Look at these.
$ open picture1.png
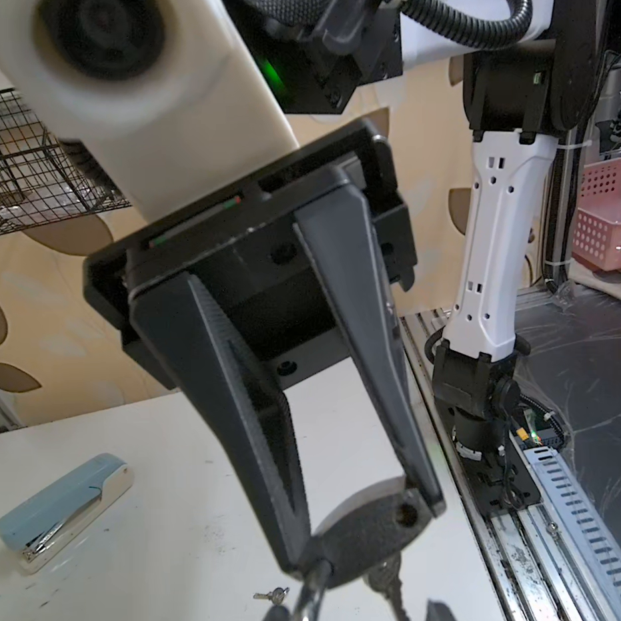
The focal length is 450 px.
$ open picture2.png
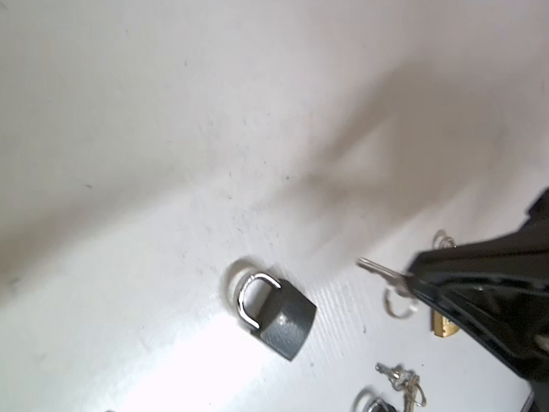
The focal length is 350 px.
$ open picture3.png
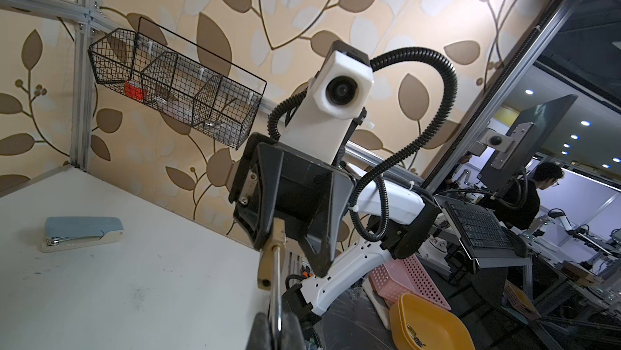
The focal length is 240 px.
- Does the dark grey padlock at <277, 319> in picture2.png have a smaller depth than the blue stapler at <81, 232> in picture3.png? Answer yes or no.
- yes
